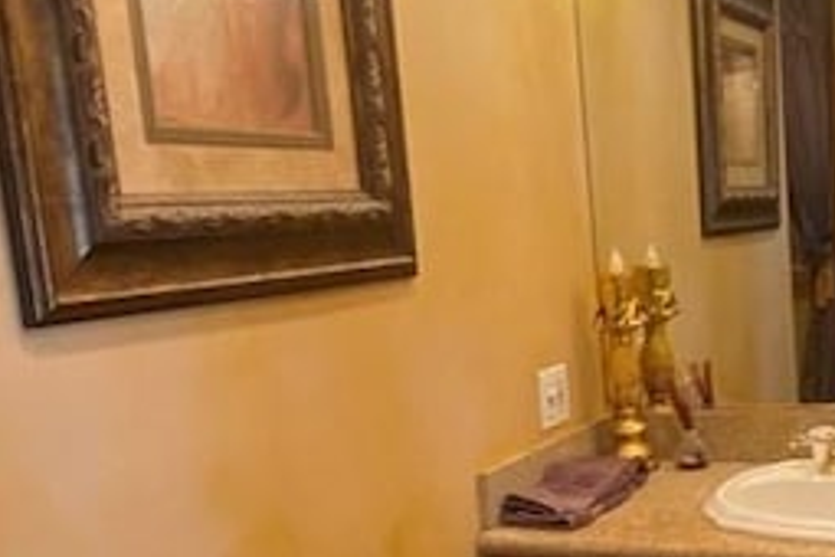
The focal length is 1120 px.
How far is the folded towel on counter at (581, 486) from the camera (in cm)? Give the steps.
Opposite edges: (504, 490), (637, 489)
Actual span ≈ 24.4 cm
Apparent span = √((637 − 504)² + (490 − 489)²) = 133 px
Depth = focal length × actual span ÷ apparent span = 1120 × 24.4 ÷ 133 = 205.5 cm
